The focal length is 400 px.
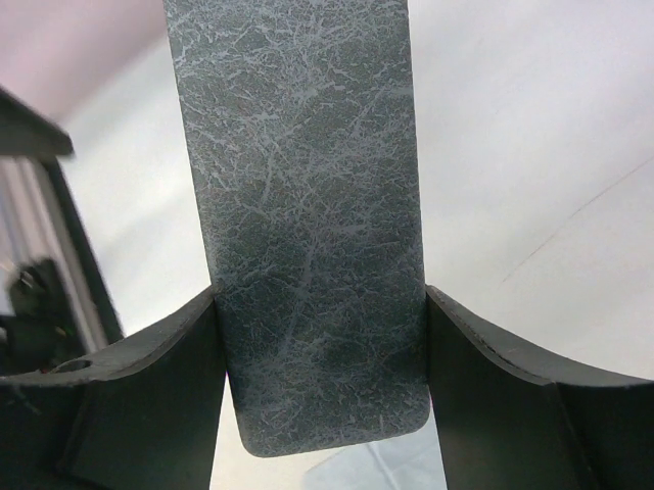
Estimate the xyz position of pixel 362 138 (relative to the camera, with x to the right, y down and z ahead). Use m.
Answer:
(0.009, -0.031, 0.113)

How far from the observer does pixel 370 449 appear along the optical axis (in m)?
0.33

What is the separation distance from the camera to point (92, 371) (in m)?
0.07

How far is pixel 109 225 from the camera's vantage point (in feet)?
1.49

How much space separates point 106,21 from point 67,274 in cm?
29.9

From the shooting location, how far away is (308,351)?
12.3 centimetres

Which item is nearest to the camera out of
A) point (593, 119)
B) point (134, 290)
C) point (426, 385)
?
point (426, 385)

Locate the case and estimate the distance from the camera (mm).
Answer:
(307, 204), 115 mm

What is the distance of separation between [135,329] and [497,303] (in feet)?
1.17

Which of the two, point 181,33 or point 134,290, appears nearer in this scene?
point 181,33

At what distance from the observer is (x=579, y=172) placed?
1.043 ft

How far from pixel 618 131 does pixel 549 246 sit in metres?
0.11

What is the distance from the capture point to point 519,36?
1.151 ft

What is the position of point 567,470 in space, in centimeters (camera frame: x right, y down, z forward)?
(3.5, 3.3, 5.9)

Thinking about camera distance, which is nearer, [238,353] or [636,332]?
[238,353]

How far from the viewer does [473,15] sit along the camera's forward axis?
0.37 m

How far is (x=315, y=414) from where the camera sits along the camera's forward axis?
5.00 inches

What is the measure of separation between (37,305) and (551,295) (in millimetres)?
521
